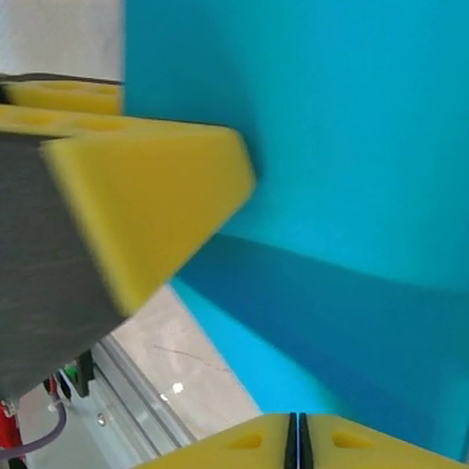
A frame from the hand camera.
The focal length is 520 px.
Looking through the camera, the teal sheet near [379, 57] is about 9.8 centimeters away.
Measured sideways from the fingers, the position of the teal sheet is 1.5 centimeters right.
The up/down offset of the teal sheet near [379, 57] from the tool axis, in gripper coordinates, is 6.1 centimeters up.
